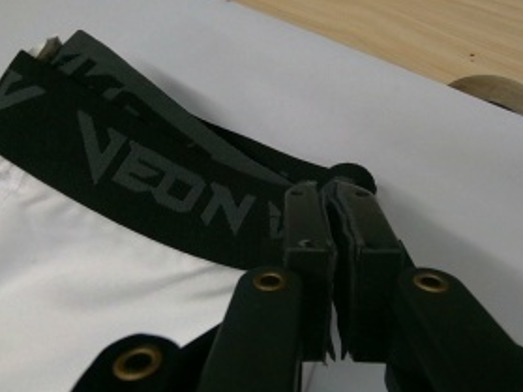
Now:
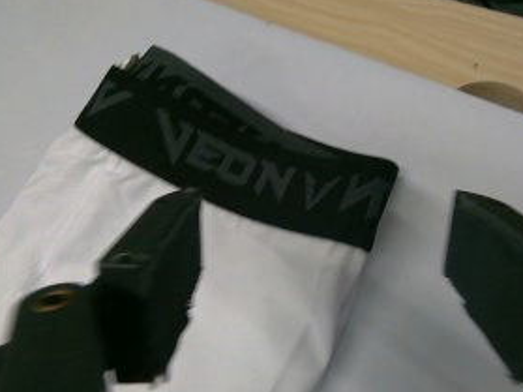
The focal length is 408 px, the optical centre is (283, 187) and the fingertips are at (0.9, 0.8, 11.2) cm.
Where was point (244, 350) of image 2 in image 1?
out of view
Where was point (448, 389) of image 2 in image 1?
out of view
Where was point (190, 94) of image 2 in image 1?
[124, 99]
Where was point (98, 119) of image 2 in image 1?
out of view
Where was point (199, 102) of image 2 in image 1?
[136, 109]
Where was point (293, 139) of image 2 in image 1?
[252, 163]
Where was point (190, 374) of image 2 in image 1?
out of view
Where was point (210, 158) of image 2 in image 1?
[145, 177]
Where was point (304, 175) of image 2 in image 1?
[267, 205]
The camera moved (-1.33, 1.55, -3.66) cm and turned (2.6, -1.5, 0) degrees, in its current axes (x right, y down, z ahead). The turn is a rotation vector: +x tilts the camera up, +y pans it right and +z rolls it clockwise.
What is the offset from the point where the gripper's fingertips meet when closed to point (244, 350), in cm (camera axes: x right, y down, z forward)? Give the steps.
Match in image 1: out of view, so can't triangulate
Depth by eye ≈ 15.8 cm
Right of the camera = (x - centre x) * depth / focal length = (244 - 283) * 15.8 / 408 = -1.5 cm
Down from the camera = (y - centre y) * depth / focal length = (350 - 187) * 15.8 / 408 = 6.3 cm
Offset = (right, down, depth) - fingertips = (-1.5, 6.3, 15.8) - (0.9, 0.8, 11.2) = (-2.4, 5.5, 4.6) cm
Would the fingertips close on that exact spot? no
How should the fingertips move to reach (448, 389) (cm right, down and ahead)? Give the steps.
Match in image 1: out of view, so can't triangulate
Depth by eye ≈ 13.9 cm
Right of the camera = (x - centre x) * depth / focal length = (448 - 283) * 13.9 / 408 = 5.6 cm
Down from the camera = (y - centre y) * depth / focal length = (389 - 187) * 13.9 / 408 = 6.9 cm
Offset = (right, down, depth) - fingertips = (5.6, 6.9, 13.9) - (0.9, 0.8, 11.2) = (4.7, 6.1, 2.7) cm
Would the fingertips close on that exact spot? no
